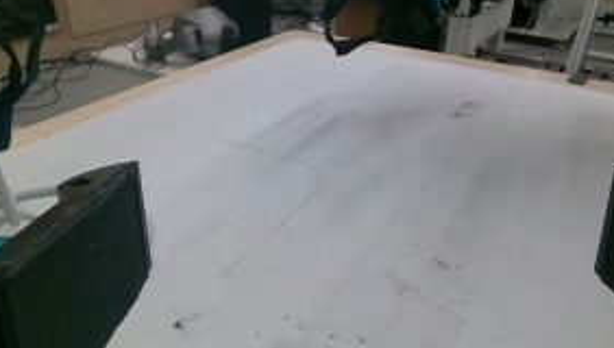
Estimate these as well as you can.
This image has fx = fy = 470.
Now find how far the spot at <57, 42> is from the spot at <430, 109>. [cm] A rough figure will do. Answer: Best guess: 262cm.
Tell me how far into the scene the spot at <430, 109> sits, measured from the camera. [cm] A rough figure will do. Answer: Approximately 47cm.
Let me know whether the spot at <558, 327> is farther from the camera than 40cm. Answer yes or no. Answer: No.
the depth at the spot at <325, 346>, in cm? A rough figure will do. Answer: Maybe 22cm.
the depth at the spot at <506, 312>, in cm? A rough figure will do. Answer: The camera is 24cm from the spot at <506, 312>.
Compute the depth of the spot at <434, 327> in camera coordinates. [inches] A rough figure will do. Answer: I'd say 9in.
